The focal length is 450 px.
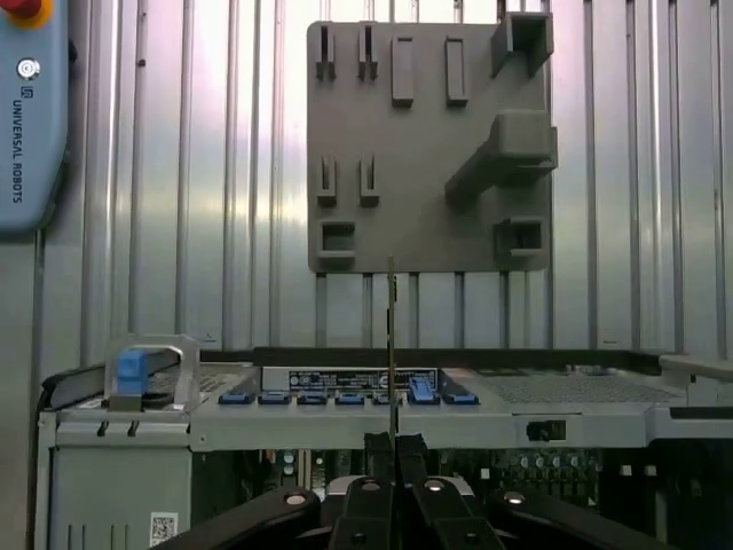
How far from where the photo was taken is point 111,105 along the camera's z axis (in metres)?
0.389

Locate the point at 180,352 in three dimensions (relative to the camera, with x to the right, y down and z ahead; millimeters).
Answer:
(-103, 40, 250)

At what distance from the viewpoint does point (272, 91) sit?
1.299 ft

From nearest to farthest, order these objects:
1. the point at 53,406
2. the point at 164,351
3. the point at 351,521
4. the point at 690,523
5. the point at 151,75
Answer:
the point at 351,521 → the point at 53,406 → the point at 164,351 → the point at 690,523 → the point at 151,75

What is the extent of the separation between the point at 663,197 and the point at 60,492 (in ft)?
1.604

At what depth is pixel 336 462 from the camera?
1.188 ft

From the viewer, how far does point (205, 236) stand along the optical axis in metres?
0.387

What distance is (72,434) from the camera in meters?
0.212

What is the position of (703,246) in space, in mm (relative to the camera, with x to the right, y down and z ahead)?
(304, -30, 403)

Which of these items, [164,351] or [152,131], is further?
[152,131]

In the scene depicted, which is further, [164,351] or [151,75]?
[151,75]

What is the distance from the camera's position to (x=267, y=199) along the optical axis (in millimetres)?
391

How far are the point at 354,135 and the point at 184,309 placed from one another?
0.208m

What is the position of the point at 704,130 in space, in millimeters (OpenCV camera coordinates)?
(309, -138, 409)

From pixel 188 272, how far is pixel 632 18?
18.27 inches

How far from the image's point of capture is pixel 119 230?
1.260 feet

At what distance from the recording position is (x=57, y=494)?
0.700ft

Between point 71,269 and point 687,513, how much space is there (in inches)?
20.88

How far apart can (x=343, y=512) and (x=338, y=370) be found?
0.884ft

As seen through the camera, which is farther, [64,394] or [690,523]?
[690,523]

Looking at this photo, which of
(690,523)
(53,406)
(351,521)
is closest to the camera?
(351,521)

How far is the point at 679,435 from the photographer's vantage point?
0.785ft

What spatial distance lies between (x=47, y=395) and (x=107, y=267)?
194mm
